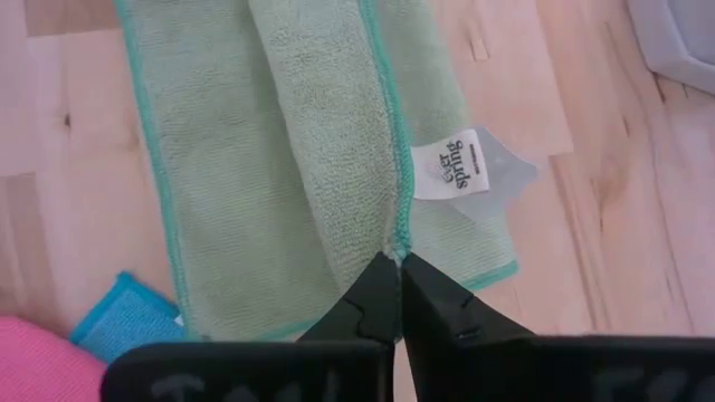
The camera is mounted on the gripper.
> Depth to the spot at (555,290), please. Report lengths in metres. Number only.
0.225
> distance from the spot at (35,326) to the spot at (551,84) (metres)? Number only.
0.324
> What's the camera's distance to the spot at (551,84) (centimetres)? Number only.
24.1
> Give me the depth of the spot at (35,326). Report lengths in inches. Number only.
6.7
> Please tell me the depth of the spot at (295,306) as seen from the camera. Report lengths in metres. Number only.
0.196
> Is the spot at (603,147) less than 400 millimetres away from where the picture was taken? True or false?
True.
